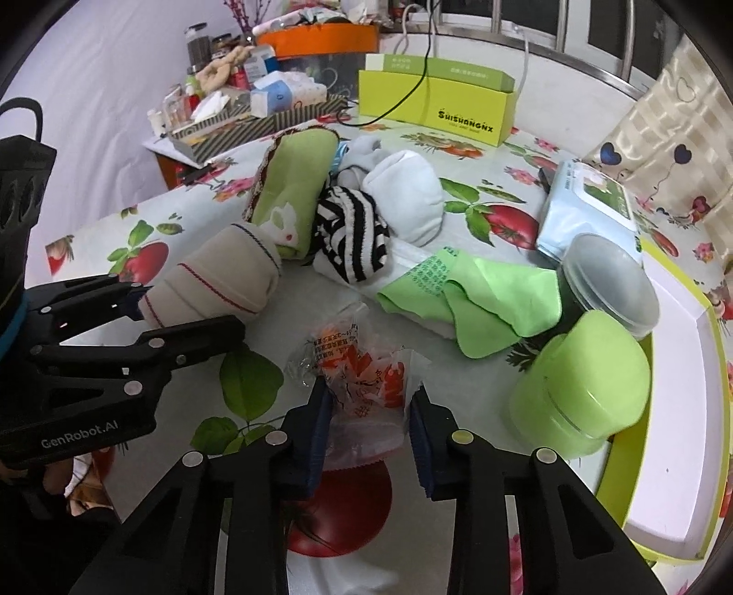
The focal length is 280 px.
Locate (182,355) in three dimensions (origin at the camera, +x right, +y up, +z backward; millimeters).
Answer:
(-76, -18, -98)

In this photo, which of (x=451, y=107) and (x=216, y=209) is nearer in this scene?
(x=216, y=209)

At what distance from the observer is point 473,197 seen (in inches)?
9.76

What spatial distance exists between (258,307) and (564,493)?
0.148 m

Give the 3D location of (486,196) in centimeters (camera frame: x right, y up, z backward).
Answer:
(12.3, 11.7, -25.1)

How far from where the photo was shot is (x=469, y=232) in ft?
0.697

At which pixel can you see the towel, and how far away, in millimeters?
(293,182), 172 millimeters

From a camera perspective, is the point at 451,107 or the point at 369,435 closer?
the point at 369,435

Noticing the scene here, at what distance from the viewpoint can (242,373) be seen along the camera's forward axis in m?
0.142

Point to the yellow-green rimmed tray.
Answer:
(682,412)

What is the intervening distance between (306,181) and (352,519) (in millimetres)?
197

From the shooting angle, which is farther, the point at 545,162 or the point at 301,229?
the point at 545,162

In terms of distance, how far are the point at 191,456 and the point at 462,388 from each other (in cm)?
12.5

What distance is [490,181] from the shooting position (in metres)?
0.272

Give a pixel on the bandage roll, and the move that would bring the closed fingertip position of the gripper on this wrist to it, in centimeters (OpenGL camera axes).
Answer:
[215,279], offset (-7.4, 5.2, 0.7)

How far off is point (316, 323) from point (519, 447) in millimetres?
131

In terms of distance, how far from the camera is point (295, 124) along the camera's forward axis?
41.9 cm

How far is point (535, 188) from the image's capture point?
0.895 ft

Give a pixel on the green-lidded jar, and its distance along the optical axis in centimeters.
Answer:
(582, 389), 7.4 centimeters

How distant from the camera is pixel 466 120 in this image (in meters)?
0.351

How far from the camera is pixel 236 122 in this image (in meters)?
0.480
